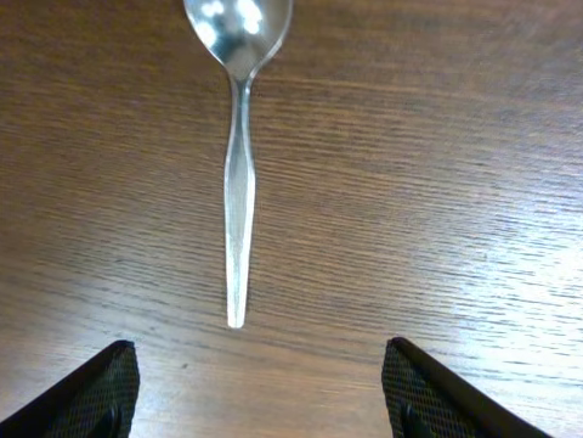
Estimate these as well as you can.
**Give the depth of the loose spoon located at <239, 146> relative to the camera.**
About 12.7 centimetres

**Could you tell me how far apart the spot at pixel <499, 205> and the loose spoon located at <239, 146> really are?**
About 8.8 centimetres

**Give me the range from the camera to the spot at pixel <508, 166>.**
About 12.8 centimetres

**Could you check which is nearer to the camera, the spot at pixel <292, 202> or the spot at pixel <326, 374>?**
The spot at pixel <292, 202>

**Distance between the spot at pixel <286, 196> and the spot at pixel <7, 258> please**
About 11.8 centimetres

